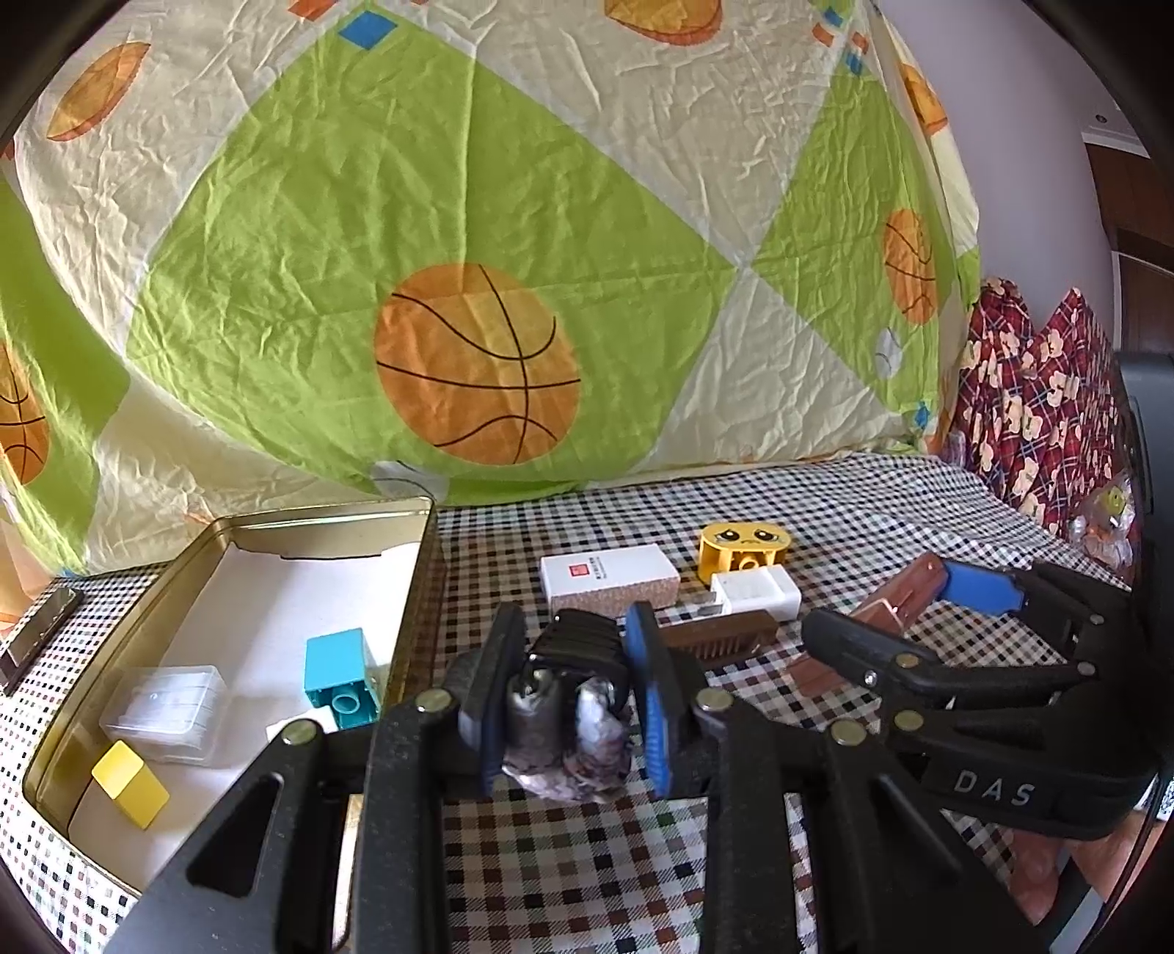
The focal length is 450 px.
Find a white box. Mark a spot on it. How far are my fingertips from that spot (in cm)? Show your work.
Where the fingertips would meet: at (573, 618), depth ≈ 13.1 cm
White box: at (605, 581), depth ≈ 25.6 cm
Ahead = object depth - fingertip depth = 25.6 - 13.1 = 12.5 cm
Right of the fingertips ≈ 1.9 cm
Down from the fingertips ≈ 1.2 cm
Total distance = sqrt(ahead^2 + right^2 + down^2) = sqrt(12.5^2 + 1.9^2 + 1.2^2) = 12.7 cm
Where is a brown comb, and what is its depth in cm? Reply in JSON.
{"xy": [723, 641], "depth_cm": 21.2}
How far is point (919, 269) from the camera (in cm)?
40.2
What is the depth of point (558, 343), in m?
0.330
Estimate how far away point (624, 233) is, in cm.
30.9
